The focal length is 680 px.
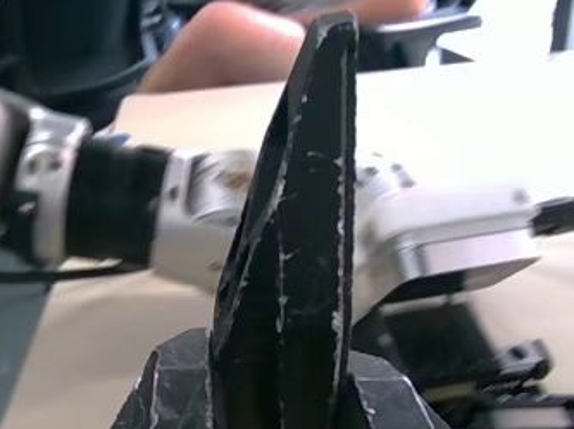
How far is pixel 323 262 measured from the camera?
73mm

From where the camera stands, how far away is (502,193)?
198 millimetres

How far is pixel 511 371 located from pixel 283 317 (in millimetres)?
181

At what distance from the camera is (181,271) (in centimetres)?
28.1

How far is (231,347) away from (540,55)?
690mm

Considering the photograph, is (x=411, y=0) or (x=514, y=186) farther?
(x=411, y=0)

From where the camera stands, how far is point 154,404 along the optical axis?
2.72 inches

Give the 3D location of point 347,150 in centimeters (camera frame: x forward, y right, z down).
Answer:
(7.5, 0.6, -0.7)

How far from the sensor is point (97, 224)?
0.276 m

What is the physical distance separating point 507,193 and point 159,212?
13.6 centimetres

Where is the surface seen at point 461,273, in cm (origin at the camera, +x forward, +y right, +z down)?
(19.5, 4.9, 1.7)

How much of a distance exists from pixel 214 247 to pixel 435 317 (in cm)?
9.2

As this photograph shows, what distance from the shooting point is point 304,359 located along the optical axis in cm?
7.3

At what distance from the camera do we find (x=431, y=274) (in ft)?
0.627

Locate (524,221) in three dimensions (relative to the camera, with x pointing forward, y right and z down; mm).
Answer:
(196, 66, 3)

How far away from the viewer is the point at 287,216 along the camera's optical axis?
7.3 centimetres

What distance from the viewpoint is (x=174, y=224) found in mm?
272

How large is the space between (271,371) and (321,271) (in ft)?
0.043
